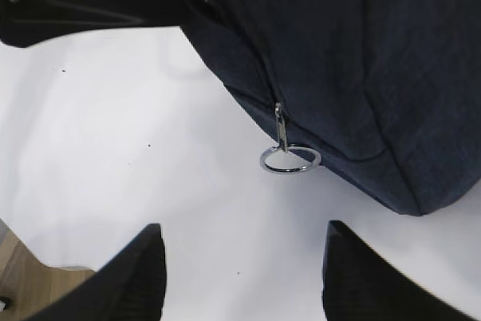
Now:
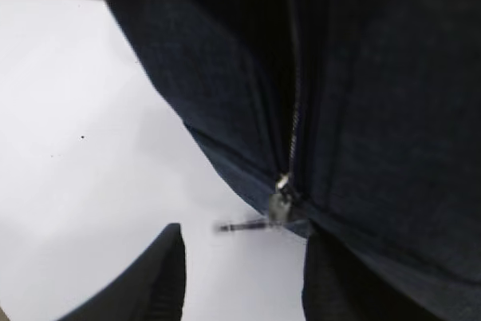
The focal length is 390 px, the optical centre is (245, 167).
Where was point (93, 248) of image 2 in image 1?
[168, 225]
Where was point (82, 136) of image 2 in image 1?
[149, 145]
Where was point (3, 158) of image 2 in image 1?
[91, 172]
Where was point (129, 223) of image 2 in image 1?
[193, 202]
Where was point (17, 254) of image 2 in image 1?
[111, 240]
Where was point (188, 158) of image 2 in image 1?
[232, 145]
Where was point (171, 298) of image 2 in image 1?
on the gripper
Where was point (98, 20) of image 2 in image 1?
[150, 55]
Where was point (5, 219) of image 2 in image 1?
[99, 216]
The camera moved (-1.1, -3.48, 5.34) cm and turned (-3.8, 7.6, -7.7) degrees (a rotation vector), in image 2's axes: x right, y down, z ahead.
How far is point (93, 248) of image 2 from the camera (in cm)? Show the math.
Match in image 1: (168, 225)
Lens distortion: small
With the camera's turn undone = (168, 225) rotated by (3.8, -7.6, 7.7) degrees = (108, 186)
Shift in y = 186 - 248 = -62 px
Pixels from centre = 186 - 167 = 19 px
Depth = (focal length * move down - pixels from centre * move ahead) / shift = (390 * (-3.48) - 19 * 5.34) / (-62) = (-1357.2 - 101.46) / (-62) = -1458.66 / (-62) = 23.5 cm
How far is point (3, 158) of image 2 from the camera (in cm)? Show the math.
Match in image 1: (91, 172)
Lens distortion: small
With the camera's turn undone = (91, 172) rotated by (3.8, -7.6, 7.7) degrees = (30, 120)
Shift in y = 120 - 158 = -38 px
Pixels from centre = 120 - 167 = -47 px
Depth = (focal length * move down - pixels from centre * move ahead) / shift = (390 * (-3.48) - (-47) * 5.34) / (-38) = (-1357.2 - (-250.98)) / (-38) = -1106.22 / (-38) = 29.1 cm
